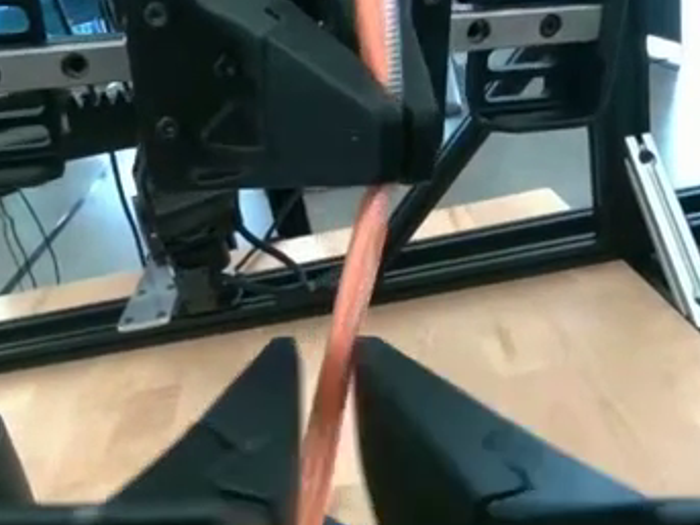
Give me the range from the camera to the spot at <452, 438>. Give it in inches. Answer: 2.8 in
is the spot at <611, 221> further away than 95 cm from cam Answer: no
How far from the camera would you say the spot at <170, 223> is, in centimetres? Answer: 54.9 cm
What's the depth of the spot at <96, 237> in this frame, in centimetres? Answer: 329.8 cm
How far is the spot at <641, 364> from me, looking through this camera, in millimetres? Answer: 458 mm
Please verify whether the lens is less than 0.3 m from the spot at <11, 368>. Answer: no
